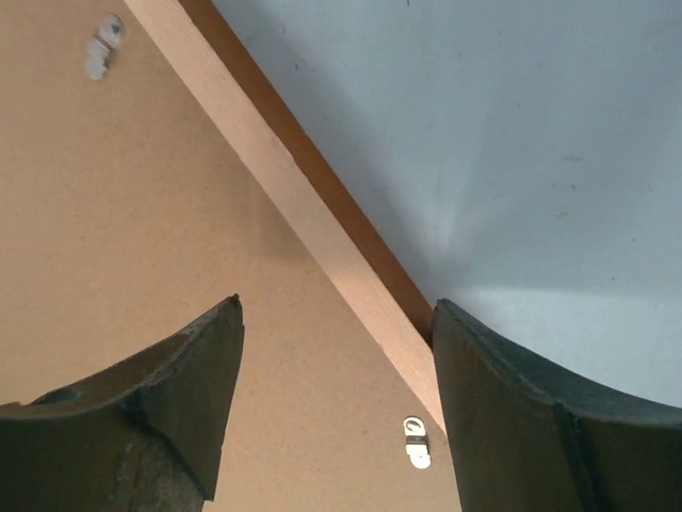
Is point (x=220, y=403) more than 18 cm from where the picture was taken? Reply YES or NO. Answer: NO
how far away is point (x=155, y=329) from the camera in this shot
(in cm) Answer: 20.3
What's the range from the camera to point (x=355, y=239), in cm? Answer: 14.9
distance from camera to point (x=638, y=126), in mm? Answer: 124
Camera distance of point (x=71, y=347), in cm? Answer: 22.6
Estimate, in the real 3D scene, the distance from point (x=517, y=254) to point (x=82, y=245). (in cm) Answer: 17.7
